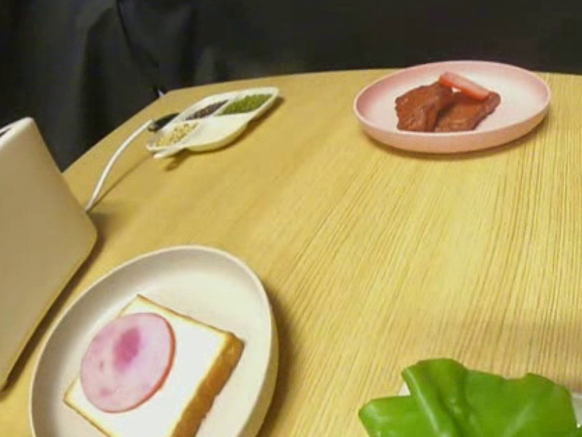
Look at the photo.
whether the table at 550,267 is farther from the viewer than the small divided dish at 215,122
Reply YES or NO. NO
